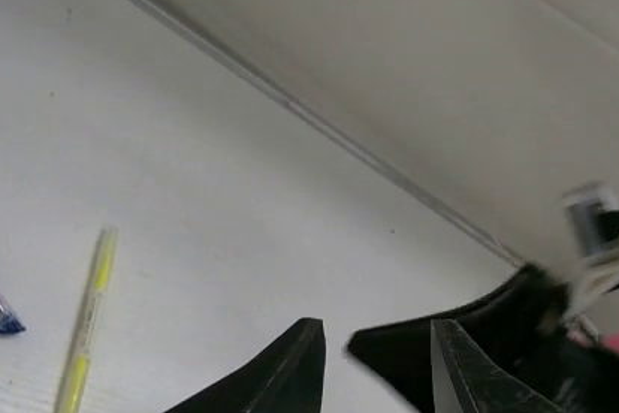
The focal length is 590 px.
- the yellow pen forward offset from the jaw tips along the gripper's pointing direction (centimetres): 8.7
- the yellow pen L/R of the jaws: left
